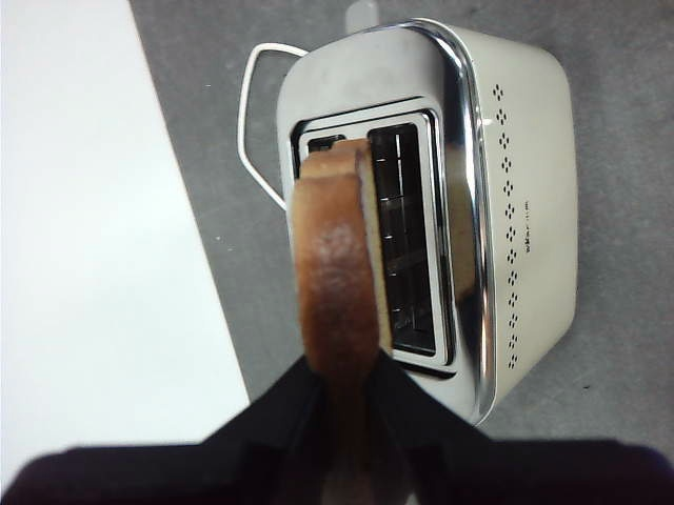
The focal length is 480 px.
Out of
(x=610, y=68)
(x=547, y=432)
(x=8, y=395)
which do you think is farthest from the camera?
(x=8, y=395)

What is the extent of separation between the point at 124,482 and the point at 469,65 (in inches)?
9.80

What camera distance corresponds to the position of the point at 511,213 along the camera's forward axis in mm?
283

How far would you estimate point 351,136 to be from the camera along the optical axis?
0.987ft

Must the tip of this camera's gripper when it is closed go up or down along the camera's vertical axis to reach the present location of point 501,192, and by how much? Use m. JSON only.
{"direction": "up", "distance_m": 0.062}

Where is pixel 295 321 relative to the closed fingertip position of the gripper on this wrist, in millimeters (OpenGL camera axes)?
(-70, -70, -542)

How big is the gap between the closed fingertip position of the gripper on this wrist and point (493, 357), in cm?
17.5

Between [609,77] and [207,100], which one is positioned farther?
[207,100]

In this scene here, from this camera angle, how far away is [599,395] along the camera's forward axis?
0.420 meters

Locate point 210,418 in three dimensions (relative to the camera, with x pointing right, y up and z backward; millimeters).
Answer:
(-204, -250, -727)

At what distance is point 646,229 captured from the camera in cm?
36.7

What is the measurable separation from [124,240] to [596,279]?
582 millimetres

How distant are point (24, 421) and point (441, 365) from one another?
0.544m

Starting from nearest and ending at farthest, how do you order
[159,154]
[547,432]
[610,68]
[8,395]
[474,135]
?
[474,135] < [610,68] < [547,432] < [8,395] < [159,154]

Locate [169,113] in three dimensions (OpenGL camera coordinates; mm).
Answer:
(-274, 218, -748)

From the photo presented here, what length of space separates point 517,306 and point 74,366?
0.563m

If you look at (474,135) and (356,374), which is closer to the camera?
(356,374)

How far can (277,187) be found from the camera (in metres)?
0.617

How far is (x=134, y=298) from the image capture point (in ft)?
2.190

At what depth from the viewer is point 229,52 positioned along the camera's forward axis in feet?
2.040

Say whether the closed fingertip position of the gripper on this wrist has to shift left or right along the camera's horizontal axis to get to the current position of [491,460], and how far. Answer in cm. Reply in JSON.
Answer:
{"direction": "right", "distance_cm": 1.7}

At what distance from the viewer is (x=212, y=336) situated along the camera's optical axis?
0.741 meters

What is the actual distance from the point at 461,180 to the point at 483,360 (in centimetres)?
10.5

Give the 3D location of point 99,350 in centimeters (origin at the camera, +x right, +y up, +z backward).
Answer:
(-32.3, -12.9, -63.4)

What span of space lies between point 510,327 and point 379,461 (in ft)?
0.703

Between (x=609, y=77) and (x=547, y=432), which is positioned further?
(x=547, y=432)

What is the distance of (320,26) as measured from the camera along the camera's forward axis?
51.8 cm
